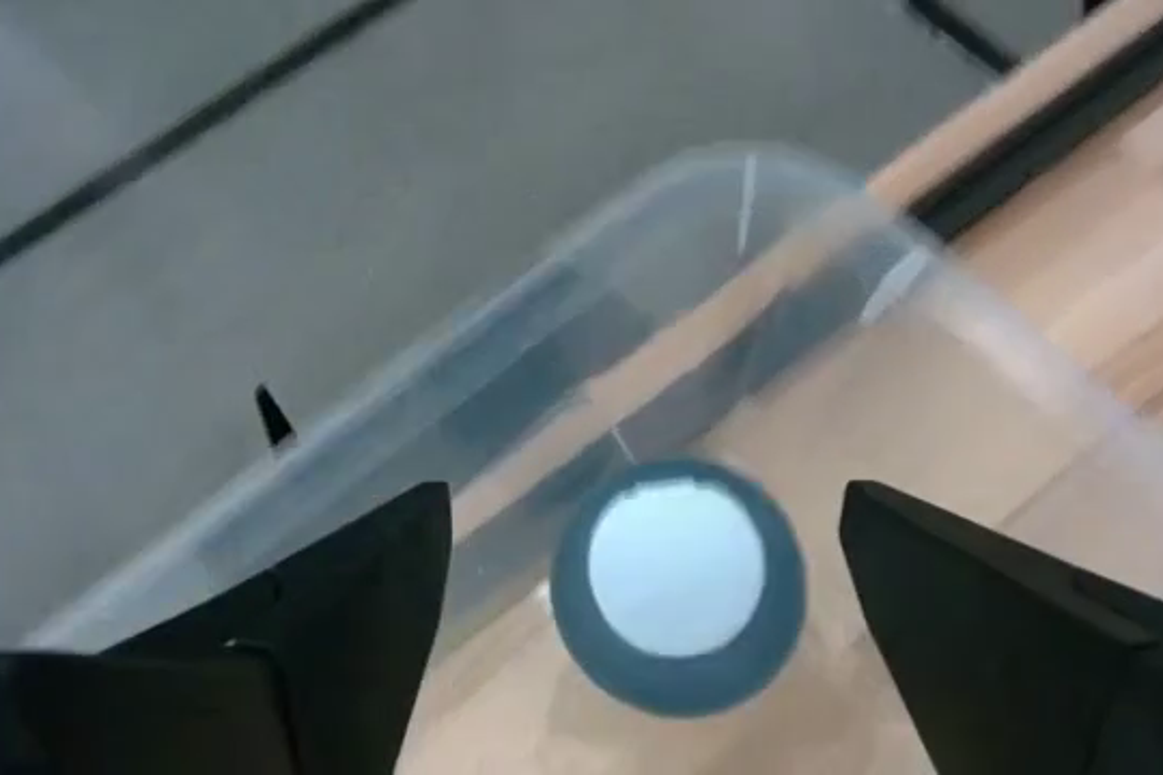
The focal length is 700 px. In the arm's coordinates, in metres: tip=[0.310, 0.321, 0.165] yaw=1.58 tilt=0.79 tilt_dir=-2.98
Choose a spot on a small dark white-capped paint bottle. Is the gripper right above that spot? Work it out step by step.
Small dark white-capped paint bottle: at (677, 569)
Where the gripper would land: (658, 516)
Error right in the picture ~ 0.003 m
Error up in the picture ~ -0.009 m
Picture right, in the arm's axes = (cos(yaw), sin(yaw)) = (cos(1.58), sin(1.58)) = (-0.009, 1.000)
Picture up, in the arm's axes = (-sin(yaw), cos(yaw)) = (-1.000, -0.009)
Move = error right * picture right + error up * picture up = 0.003 * (-0.009, 1.000) + (-0.009) * (-1.000, -0.009) = (0.009, 0.003) m
Target = tip + move = (0.310, 0.321) + (0.009, 0.003) = (0.319, 0.324) m
Distance to move = sqrt(0.009**2 + 0.003**2) = 0.009 m
Lined up (within 0.02 m)? 0.009 < 0.02, so yes
